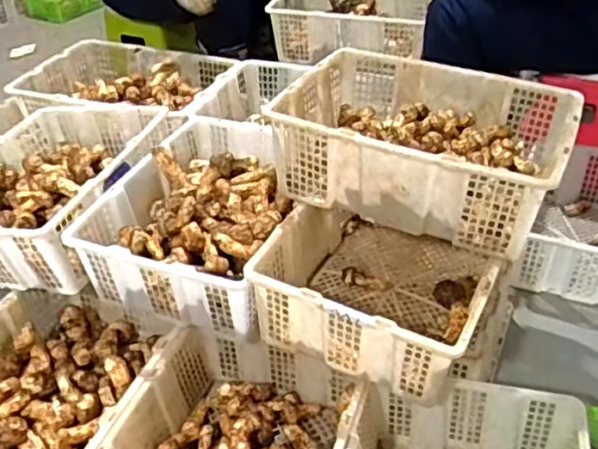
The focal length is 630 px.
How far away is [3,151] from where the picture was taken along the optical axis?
1.359m

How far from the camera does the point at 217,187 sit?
48.16 inches

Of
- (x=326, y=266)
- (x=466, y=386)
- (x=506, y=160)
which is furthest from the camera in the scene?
(x=326, y=266)

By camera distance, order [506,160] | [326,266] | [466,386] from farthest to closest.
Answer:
[326,266] > [506,160] > [466,386]

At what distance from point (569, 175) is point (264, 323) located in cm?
99.2

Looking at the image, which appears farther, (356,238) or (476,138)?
(356,238)

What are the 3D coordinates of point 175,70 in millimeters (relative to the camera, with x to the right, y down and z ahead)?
(-312, -389, 1649)

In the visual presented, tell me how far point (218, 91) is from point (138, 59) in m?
0.331

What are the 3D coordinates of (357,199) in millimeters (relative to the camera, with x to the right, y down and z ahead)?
(98, -40, 1049)

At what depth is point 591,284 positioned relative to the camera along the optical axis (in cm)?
128.0

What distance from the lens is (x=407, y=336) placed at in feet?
2.848

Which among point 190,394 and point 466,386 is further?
point 190,394

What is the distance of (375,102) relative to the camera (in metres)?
1.284

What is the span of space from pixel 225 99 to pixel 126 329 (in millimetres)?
603

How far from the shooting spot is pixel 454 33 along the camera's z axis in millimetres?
1539

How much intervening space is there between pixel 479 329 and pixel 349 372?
0.832 feet

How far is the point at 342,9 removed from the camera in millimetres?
1977

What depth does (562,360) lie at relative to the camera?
1.188m

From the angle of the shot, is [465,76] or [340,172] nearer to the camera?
[340,172]

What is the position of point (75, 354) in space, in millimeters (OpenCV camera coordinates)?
(-411, 241, 1158)

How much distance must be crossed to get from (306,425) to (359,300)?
246mm

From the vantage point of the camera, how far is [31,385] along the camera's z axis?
1.099 meters

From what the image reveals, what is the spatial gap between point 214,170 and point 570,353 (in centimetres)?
78.8
